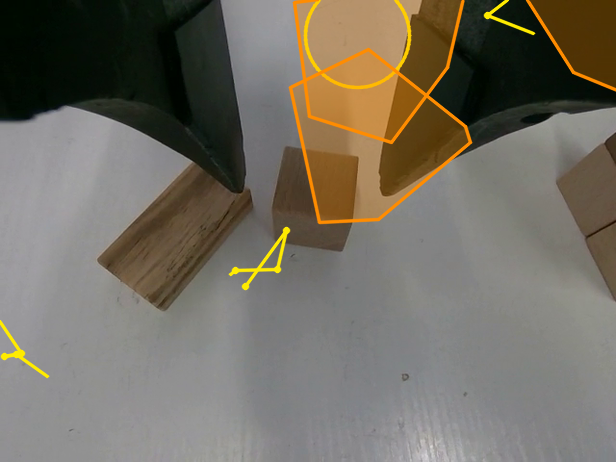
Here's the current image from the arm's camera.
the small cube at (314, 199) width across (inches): 1.1
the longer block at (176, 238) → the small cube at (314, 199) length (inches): 2.2
